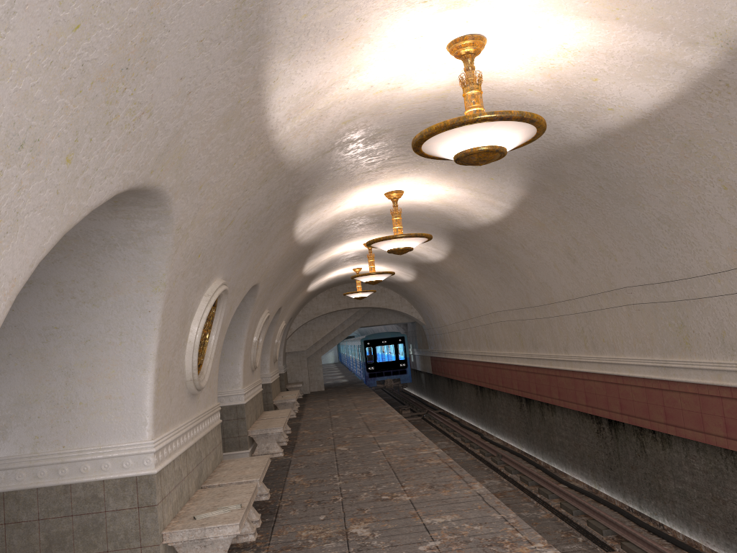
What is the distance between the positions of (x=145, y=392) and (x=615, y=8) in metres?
4.46

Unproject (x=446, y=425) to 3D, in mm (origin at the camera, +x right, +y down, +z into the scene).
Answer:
(2359, 4511, 19277)

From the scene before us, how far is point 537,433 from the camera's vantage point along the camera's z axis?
1326 centimetres

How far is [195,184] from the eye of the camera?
4.34 m

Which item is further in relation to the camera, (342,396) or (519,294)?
(342,396)

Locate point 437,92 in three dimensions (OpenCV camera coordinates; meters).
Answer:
(0.63, -1.68, 5.82)

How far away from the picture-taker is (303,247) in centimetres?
1113

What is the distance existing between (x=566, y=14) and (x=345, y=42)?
1.59m

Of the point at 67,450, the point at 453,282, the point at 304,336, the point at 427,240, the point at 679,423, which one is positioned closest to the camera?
the point at 67,450

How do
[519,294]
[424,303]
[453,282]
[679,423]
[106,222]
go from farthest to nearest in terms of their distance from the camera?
1. [424,303]
2. [453,282]
3. [519,294]
4. [679,423]
5. [106,222]

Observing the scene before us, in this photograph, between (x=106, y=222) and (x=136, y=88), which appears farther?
(x=106, y=222)

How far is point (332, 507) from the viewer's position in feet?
23.7

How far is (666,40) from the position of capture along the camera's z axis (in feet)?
14.9

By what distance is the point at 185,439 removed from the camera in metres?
6.16

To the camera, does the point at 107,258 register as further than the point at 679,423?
No

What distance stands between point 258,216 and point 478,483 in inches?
161

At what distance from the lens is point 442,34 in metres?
4.67

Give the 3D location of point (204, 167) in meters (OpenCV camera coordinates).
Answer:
(-1.10, -0.73, 4.27)

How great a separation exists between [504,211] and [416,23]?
18.2 feet

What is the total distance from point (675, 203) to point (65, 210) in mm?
5670

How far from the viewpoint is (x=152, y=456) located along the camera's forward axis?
5.02m

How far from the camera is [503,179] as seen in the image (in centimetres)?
840

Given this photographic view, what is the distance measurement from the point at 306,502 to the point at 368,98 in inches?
187
